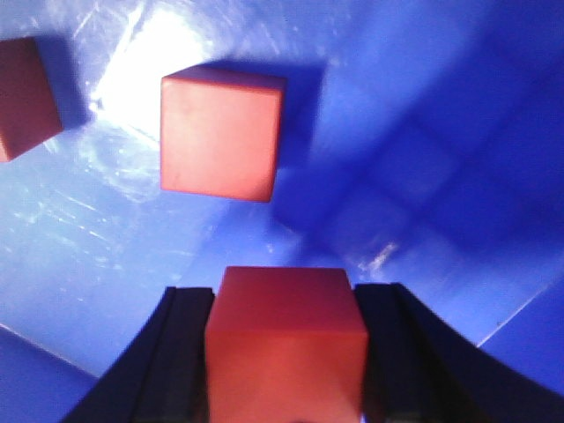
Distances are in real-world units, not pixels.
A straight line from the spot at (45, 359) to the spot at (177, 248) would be 8.4cm long.
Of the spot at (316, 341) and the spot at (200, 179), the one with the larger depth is the spot at (200, 179).
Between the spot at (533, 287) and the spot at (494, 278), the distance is 1.6cm.
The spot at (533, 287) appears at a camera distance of 17.8cm.
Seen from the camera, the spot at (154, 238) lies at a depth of 17.6cm.
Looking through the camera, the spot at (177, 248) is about 17.7cm away.
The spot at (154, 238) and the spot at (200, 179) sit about 5.9cm from each other.
